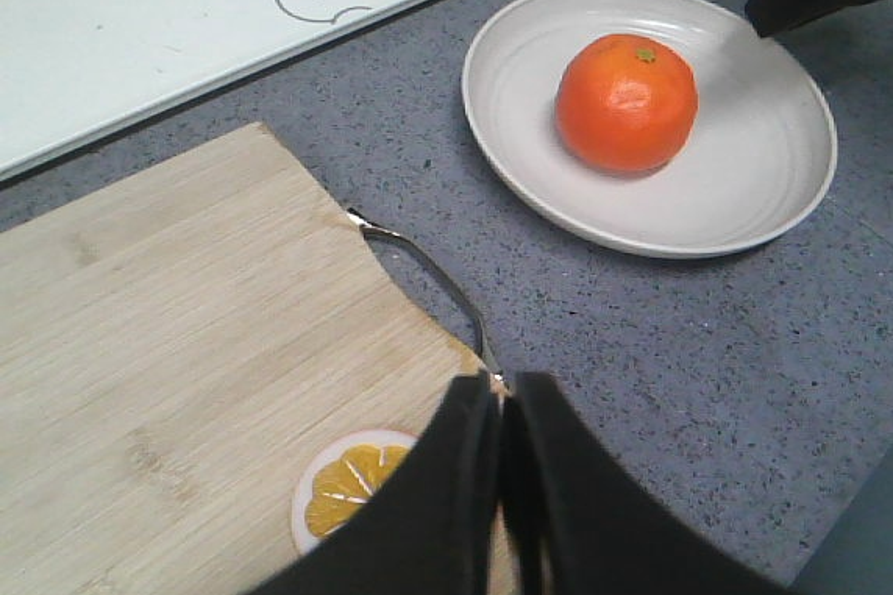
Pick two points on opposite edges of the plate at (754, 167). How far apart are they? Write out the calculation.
Physical size ≈ 19.5 cm
Edge pixels: (466, 60), (829, 181)
Size in pixels = √((829 - 466)² + (181 - 60)²) = 383 px
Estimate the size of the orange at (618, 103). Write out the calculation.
Physical size ≈ 6.9 cm
Edge pixels: (556, 103), (697, 103)
Size in pixels = 697 - 556 = 141 px
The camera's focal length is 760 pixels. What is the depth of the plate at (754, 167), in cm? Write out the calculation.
Depth = focal length · physical size / size in pixels = 760 · 19.5 / 383 = 38.7 cm
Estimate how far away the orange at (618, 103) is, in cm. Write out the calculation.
Depth = focal length · physical size / size in pixels = 760 · 6.9 / 141 = 37.2 cm
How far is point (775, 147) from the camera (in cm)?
42.8
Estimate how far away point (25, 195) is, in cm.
35.2
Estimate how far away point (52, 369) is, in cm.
28.8
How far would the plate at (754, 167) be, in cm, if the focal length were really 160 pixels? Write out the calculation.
Depth = focal length · physical size / size in pixels = 160 · 19.5 / 383 = 8.1 cm
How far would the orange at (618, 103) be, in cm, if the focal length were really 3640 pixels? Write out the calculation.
Depth = focal length · physical size / size in pixels = 3640 · 6.9 / 141 = 178.1 cm
